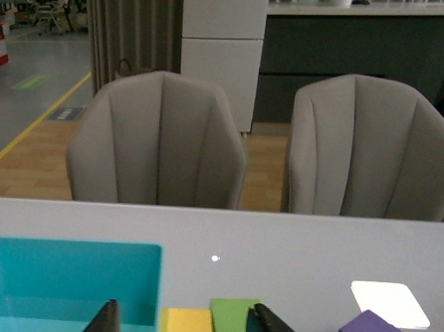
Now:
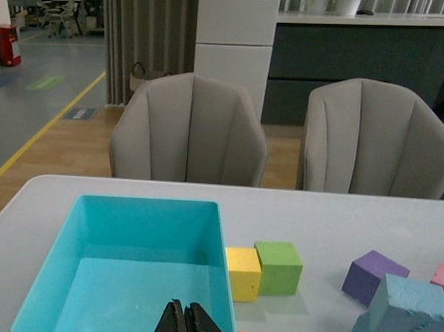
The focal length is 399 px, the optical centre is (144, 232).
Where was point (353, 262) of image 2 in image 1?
[341, 330]
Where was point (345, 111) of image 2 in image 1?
[338, 114]
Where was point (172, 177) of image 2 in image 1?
[140, 191]
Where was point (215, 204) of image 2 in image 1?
[159, 247]
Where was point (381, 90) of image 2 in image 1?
[380, 89]
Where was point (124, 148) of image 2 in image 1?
[83, 160]
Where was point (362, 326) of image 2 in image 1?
out of view
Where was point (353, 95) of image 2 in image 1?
[346, 94]
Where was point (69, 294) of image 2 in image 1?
out of view
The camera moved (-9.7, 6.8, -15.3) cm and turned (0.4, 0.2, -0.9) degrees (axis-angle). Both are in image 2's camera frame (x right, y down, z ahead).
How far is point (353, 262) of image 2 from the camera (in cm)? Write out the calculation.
Match in image 1: (341, 330)
Lens distortion: small
With the camera's turn undone = (341, 330) rotated by (-0.4, -0.2, 0.9) degrees = (338, 336)
Disparity in y = 336 - 262 = 74 px
Pixels from centre = 336 - 232 = 104 px
Depth = (focal length * move down - pixels from centre * move ahead) / disparity = (399 * 6.8 - 104 * (-15.3)) / 74 = (2713.2 - (-1591.2)) / 74 = 4304.4 / 74 = 58.2 cm
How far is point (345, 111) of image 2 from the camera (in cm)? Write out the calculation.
Match in image 1: (338, 114)
Lens distortion: small
With the camera's turn undone = (338, 114) rotated by (-0.4, -0.2, 0.9) degrees = (338, 120)
Disparity in y = 120 - 111 = 9 px, too small to triangulate
Estimated depth ~ 107.0 cm
